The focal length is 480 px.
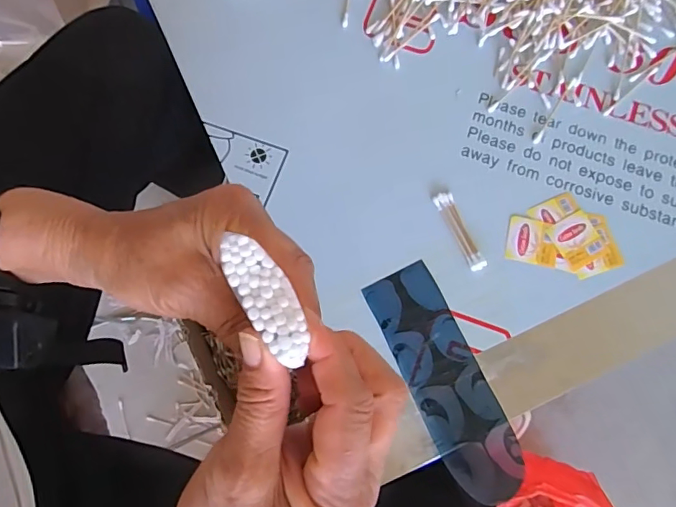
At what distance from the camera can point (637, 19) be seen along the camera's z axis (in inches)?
17.61

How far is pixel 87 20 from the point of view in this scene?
431 millimetres

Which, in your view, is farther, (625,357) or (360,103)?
(360,103)

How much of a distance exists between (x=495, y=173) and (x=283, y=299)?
303 mm

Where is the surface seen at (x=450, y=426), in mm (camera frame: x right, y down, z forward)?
(90, 138, 382)

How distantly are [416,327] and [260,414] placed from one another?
0.23 meters

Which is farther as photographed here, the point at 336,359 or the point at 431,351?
the point at 431,351

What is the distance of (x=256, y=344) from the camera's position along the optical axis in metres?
0.19

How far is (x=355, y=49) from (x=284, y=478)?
0.39m

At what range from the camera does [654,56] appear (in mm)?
451

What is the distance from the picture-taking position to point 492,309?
0.40 m

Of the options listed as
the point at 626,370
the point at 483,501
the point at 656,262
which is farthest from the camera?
the point at 626,370

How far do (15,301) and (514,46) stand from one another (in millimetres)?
444

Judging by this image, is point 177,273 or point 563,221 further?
point 563,221

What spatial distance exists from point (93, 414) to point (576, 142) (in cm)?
48.9

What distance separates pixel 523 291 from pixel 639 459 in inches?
23.66

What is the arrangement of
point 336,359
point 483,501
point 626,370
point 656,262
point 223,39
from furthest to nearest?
point 626,370, point 223,39, point 656,262, point 483,501, point 336,359

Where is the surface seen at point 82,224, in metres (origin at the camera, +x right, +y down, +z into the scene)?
(-0.123, -0.014, 0.231)

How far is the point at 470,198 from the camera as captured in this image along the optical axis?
1.392 ft

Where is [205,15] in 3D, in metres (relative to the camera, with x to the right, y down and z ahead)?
(-0.130, -0.233, 0.470)

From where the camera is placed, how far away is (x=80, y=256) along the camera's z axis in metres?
0.23

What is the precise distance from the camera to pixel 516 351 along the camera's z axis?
1.302 ft

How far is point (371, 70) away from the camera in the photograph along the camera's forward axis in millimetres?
452
